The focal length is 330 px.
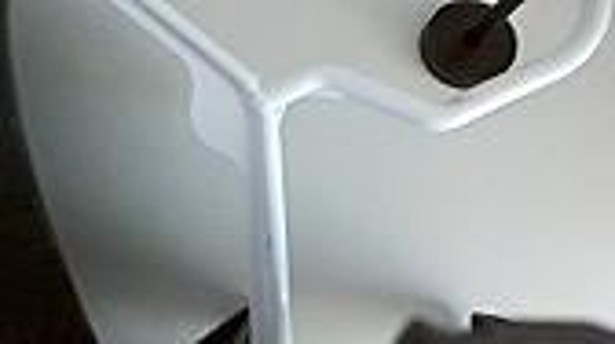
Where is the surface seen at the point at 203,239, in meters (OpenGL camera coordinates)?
(-0.042, -0.025, -0.140)

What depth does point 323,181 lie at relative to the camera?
144 millimetres

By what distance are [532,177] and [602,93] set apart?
53 millimetres

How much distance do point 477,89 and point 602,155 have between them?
64 mm

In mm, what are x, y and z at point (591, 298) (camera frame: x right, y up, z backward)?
(125, -51, -141)

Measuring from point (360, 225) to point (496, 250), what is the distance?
6.0 centimetres

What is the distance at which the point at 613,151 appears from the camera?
148mm

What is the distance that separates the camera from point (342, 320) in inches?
5.42

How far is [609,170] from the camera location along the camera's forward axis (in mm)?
147

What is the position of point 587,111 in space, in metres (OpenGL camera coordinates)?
(0.131, 0.032, -0.150)

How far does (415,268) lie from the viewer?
5.53 inches

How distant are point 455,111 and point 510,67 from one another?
0.113 ft

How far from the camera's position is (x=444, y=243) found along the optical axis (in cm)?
14.2

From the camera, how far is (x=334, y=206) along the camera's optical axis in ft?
0.468

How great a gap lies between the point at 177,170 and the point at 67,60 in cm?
6.9

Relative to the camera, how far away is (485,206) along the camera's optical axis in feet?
0.472

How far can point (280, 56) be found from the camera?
14.8cm
